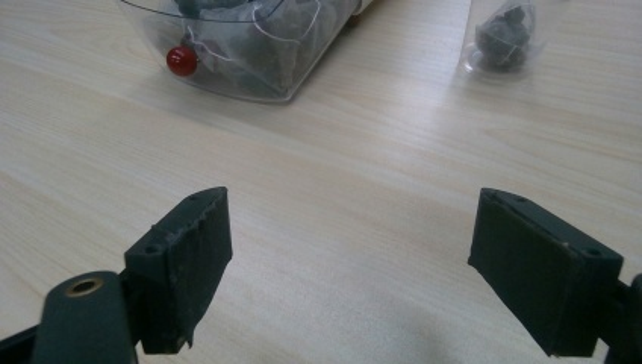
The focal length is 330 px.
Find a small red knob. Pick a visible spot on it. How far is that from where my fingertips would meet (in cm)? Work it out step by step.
Where the fingertips would meet: pixel (346, 201), depth ~ 11.2 cm
Small red knob: pixel (180, 56), depth ~ 19.4 cm
Ahead = object depth - fingertip depth = 19.4 - 11.2 = 8.2 cm
Right of the fingertips ~ -9.2 cm
Down from the fingertips ~ -8.1 cm
Straight-line distance = sqrt(ahead**2 + right**2 + down**2) = sqrt(8.2**2 + (-9.2)**2 + (-8.1)**2) = 14.7 cm
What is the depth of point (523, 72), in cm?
22.4
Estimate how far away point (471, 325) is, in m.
0.126
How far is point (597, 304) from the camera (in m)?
0.064
